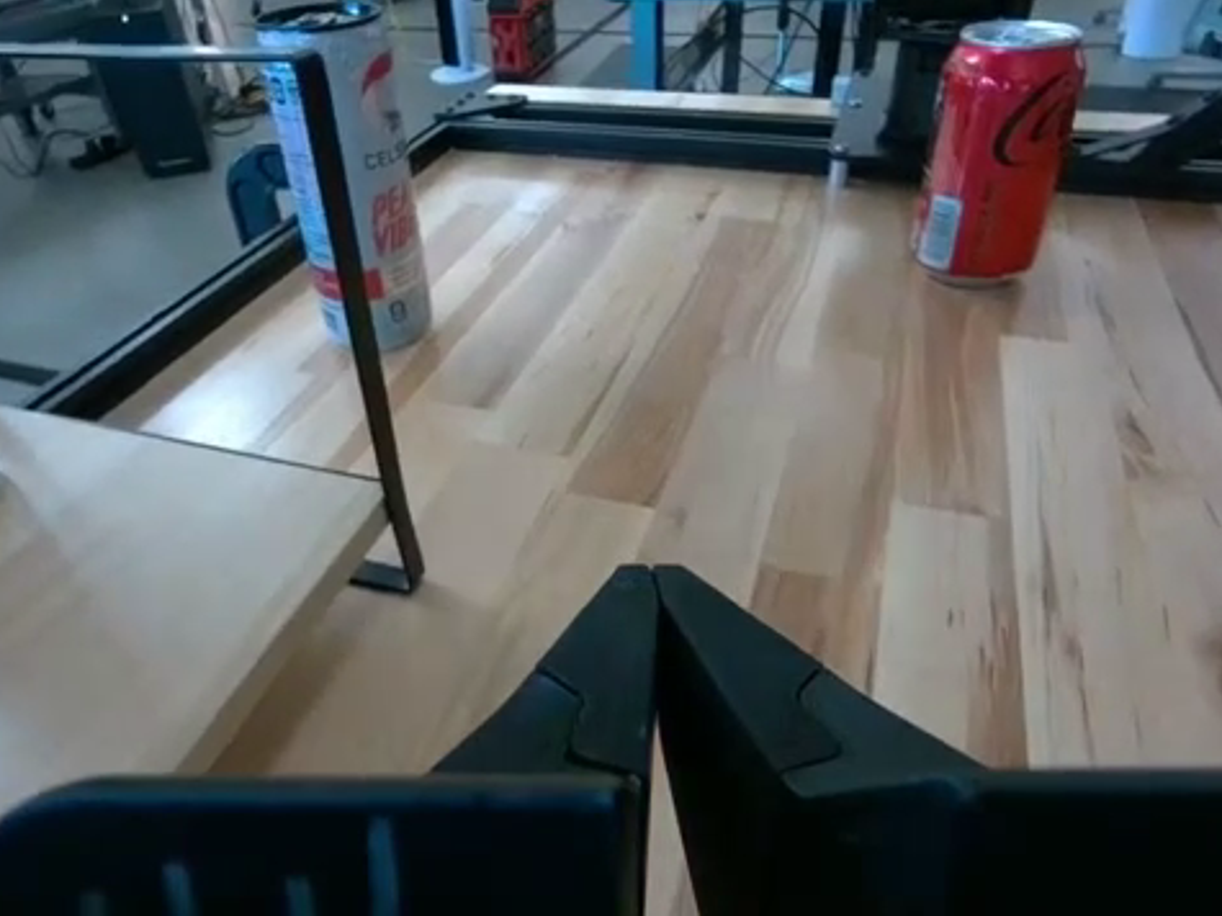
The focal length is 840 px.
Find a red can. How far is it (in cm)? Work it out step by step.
Pixel: (1012, 81)
Opposite edges: (935, 135), (1060, 166)
Size in pixels = √((1060 - 935)² + (166 - 135)²) = 129 px
Real size ≈ 6.2 cm
Distance = focal length · real size / size in pixels = 840 · 6.2 / 129 = 40.4 cm
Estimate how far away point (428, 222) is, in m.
0.569
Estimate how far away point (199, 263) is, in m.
2.660
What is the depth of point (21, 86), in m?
3.398
